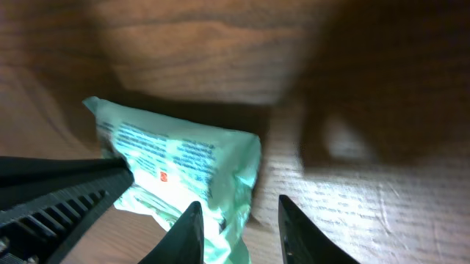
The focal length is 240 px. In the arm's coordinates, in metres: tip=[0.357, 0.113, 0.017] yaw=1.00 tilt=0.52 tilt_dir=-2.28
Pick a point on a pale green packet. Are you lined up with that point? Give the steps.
Pale green packet: pixel (193, 160)
Spot straight below the gripper: (249, 197)
Error right in the picture ≈ -0.021 m
Error up in the picture ≈ 0.018 m
Picture right, in the arm's axes = (cos(yaw), sin(yaw)) = (cos(1.00), sin(1.00)) = (0.540, 0.841)
Picture up, in the arm's axes = (-sin(yaw), cos(yaw)) = (-0.841, 0.540)
Move = error right × picture right + error up × picture up = -0.021 × (0.540, 0.841) + 0.018 × (-0.841, 0.540) = (-0.026, -0.008) m
New position = tip + move = (0.357, 0.113) + (-0.026, -0.008) = (0.331, 0.105) m
Distance to move = √((-0.026)² + (-0.008)²) = 0.027 m
Lined up (within 0.02 m)? 0.027 ≥ 0.02, so no
